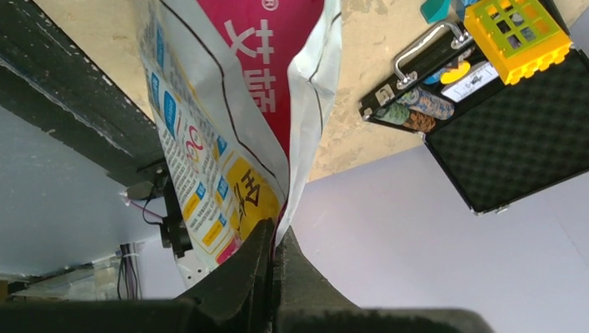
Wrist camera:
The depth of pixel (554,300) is 31in.
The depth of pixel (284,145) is 6in.
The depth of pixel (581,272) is 32in.
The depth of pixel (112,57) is 15in.
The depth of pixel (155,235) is 36in.
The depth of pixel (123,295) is 36in.
